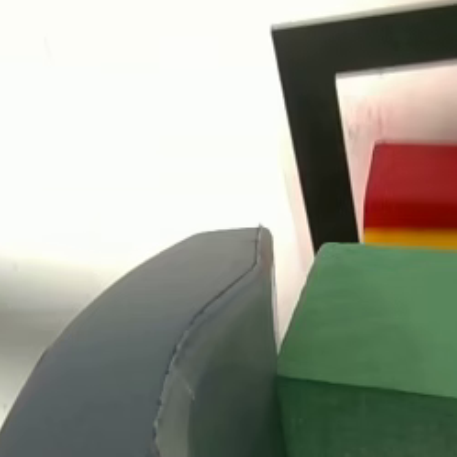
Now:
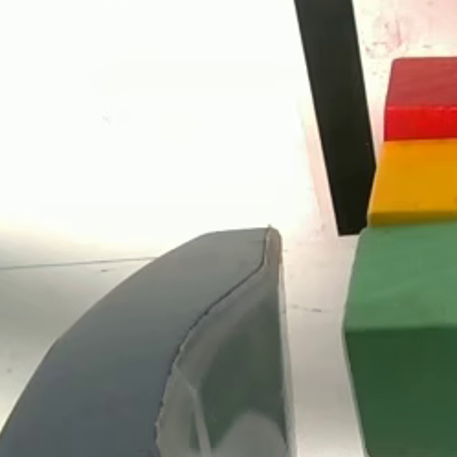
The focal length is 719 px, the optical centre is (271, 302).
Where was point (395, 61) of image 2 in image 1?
[377, 144]
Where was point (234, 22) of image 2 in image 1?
[224, 103]
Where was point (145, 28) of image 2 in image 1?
[141, 105]
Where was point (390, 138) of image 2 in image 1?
[369, 226]
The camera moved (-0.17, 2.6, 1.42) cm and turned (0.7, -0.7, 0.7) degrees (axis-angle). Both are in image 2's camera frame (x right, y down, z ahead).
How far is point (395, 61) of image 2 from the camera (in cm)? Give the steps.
Same point in image 1: (377, 144)
Lens distortion: small
Without the rotation = (377, 144) rotated by (-0.7, 0.7, -0.7) degrees = (384, 152)
Disparity in y = 152 − 61 = 91 px
Pixels from centre = 152 − 302 = -150 px
Depth = (focal length × move down − pixels from centre × move ahead) / disparity = (719 × 2.6 − (-150) × 1.42) / 91 = (1869.4 − (-213)) / 91 = 2082.4 / 91 = 22.9 cm
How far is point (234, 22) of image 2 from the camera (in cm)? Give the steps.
Same point in image 1: (224, 103)
Lens distortion: small
Without the rotation = (224, 103) rotated by (-0.7, 0.7, -0.7) degrees = (231, 113)
Disparity in y = 113 − 22 = 91 px
Pixels from centre = 113 − 302 = -189 px
Depth = (focal length × move down − pixels from centre × move ahead) / disparity = (719 × 2.6 − (-189) × 1.42) / 91 = (1869.4 − (-268.38)) / 91 = 2137.78 / 91 = 23.5 cm
